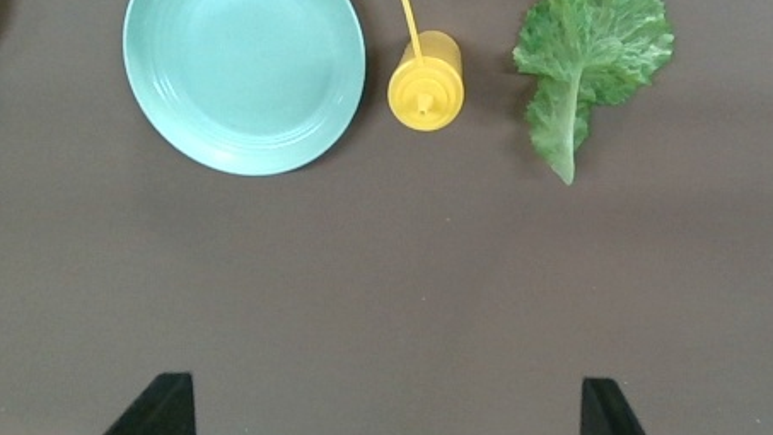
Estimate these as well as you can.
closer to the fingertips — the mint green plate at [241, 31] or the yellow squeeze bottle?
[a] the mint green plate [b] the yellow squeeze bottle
b
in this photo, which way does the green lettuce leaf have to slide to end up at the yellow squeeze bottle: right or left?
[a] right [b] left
b
